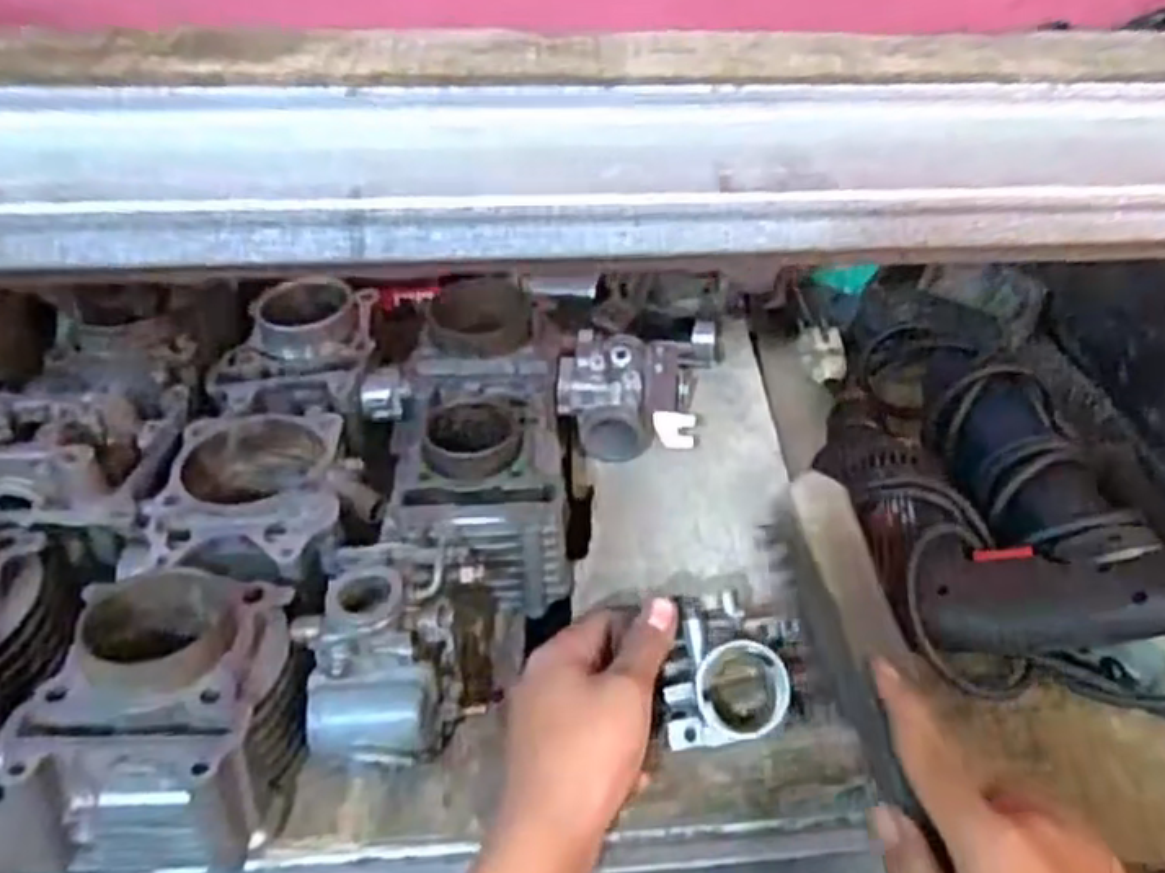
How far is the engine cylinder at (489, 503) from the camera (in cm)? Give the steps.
Endpoints: (527, 398), (527, 619)
Real size ~ 13.6 cm
Size in pixels = 619 - 398 = 221 px
Focal length ~ 1000 px
Distance = focal length * real size / size in pixels = 1000 * 13.6 / 221 = 61.5 cm
